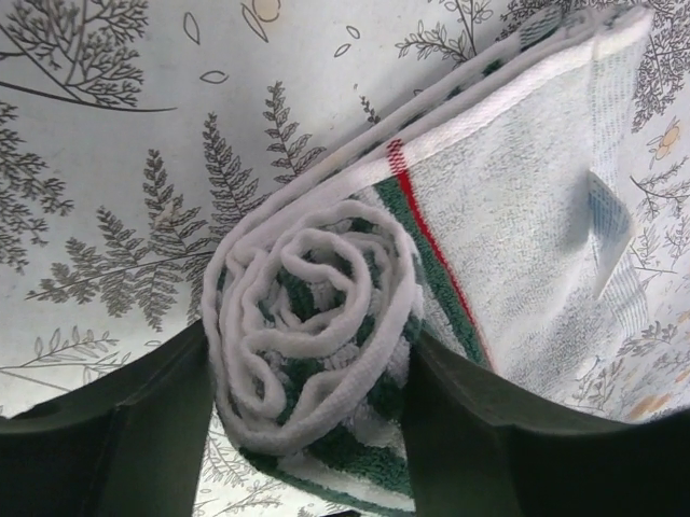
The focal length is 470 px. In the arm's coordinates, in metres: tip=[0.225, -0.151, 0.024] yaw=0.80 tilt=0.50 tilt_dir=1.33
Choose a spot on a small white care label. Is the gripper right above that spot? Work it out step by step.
Small white care label: at (609, 215)
Spot straight below the gripper: (305, 323)
Error right in the image ≈ 0.149 m
Error up in the image ≈ 0.002 m
Image right, in the arm's axes = (cos(yaw), sin(yaw)) = (cos(0.80), sin(0.80)) = (0.697, 0.717)
Image up, in the arm's axes = (-sin(yaw), cos(yaw)) = (-0.717, 0.697)
Move = error right * image right + error up * image up = 0.149 * (0.697, 0.717) + 0.002 * (-0.717, 0.697) = (0.102, 0.108) m
New position = tip + move = (0.225, -0.151) + (0.102, 0.108) = (0.327, -0.043) m
Distance to move = sqrt(0.102^2 + 0.108^2) = 0.149 m
Lined up (within 0.02 m)? 0.149 >= 0.02, so no
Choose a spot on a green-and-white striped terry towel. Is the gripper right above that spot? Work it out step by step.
Green-and-white striped terry towel: at (318, 324)
Spot straight below the gripper: (305, 323)
Error right in the image ≈ -0.008 m, ignoring height (the point only appears right of the landing spot because of the viewpoint)
Error up in the image ≈ 0.026 m
Image right, in the arm's axes = (cos(yaw), sin(yaw)) = (cos(0.80), sin(0.80)) = (0.697, 0.717)
Image up, in the arm's axes = (-sin(yaw), cos(yaw)) = (-0.717, 0.697)
Move = error right * image right + error up * image up = -0.008 * (0.697, 0.717) + 0.026 * (-0.717, 0.697) = (-0.024, 0.012) m
New position = tip + move = (0.225, -0.151) + (-0.024, 0.012) = (0.201, -0.139) m
Distance to move = sqrt((-0.024)^2 + 0.012^2) = 0.027 m
Lined up (within 0.02 m)? 0.027 >= 0.02, so no
